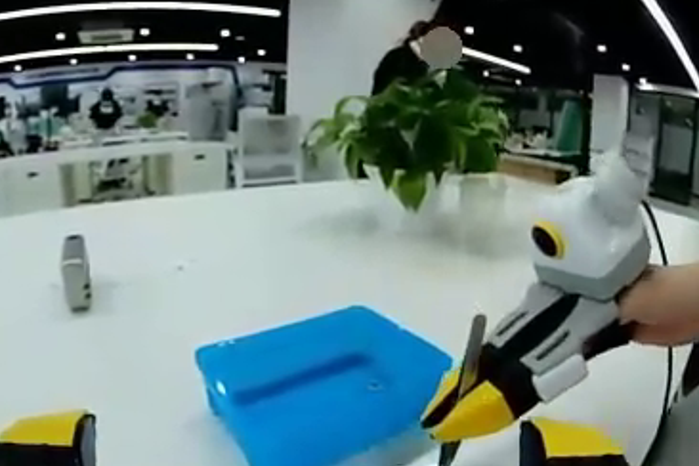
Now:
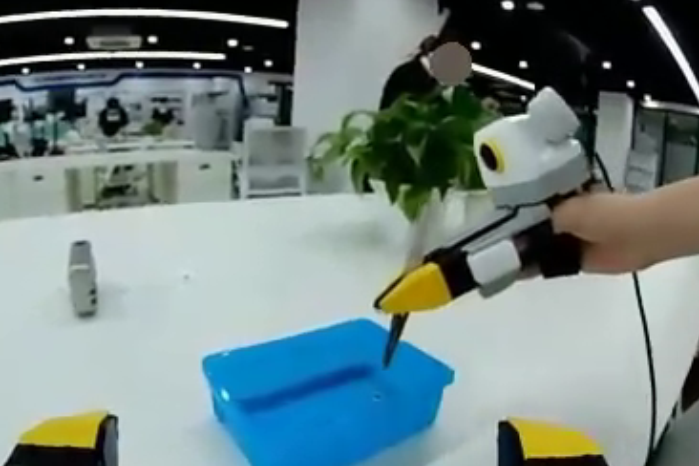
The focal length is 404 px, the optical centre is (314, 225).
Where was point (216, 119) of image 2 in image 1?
[211, 109]
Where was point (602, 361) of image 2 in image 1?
hidden
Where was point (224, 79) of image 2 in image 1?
[218, 69]
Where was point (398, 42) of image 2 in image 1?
[389, 28]
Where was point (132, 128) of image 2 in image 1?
[126, 121]
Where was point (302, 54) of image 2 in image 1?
[295, 42]
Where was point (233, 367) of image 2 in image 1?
[228, 358]
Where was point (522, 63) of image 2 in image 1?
[516, 48]
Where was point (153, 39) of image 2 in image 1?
[145, 31]
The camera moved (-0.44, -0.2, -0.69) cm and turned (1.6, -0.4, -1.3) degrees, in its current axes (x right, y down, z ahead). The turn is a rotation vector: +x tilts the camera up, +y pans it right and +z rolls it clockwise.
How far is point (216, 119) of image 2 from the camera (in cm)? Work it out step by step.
Match in image 1: (211, 109)
Lens distortion: small
Corrected for the turn = (211, 109) rotated by (-1.6, 0.4, 1.3) degrees = (217, 119)
Shift in x = 217 - 216 = 1 px, too small to triangulate
Estimated depth: about 332.2 cm
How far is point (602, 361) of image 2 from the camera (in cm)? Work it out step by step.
Match in image 1: hidden, so can't triangulate
Estimated depth: about 36.4 cm
